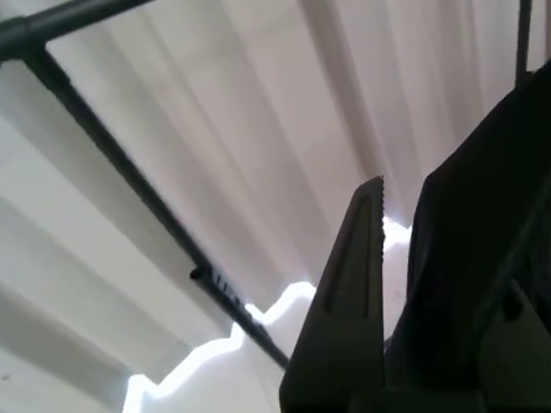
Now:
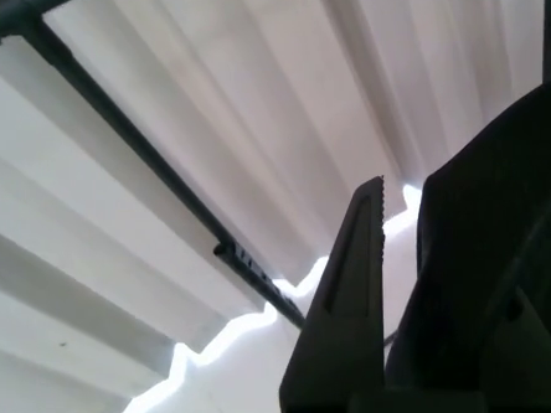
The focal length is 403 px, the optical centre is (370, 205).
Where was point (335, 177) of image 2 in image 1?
[313, 206]
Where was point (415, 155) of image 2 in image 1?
[391, 187]
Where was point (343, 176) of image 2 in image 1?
[321, 205]
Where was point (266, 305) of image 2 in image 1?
[233, 331]
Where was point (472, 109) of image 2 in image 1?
[446, 140]
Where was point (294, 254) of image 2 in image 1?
[265, 281]
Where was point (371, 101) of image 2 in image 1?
[350, 131]
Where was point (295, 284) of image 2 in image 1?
[264, 311]
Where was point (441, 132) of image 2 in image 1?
[414, 164]
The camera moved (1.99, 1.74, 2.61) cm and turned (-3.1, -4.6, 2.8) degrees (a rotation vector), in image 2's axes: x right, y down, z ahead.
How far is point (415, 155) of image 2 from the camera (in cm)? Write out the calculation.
In image 1: (391, 187)
Lens distortion: small
Without the rotation = (391, 187) rotated by (3.1, 4.6, -2.8) degrees = (422, 163)
Shift in y = 163 − 155 = 8 px, too small to triangulate
Estimated depth ≈ 131.5 cm
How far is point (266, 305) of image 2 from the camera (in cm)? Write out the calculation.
In image 1: (233, 331)
Lens distortion: small
Without the rotation = (233, 331) rotated by (3.1, 4.6, -2.8) degrees = (275, 310)
Shift in x = 275 − 266 = 9 px, too small to triangulate
Estimated depth ≈ 134.3 cm
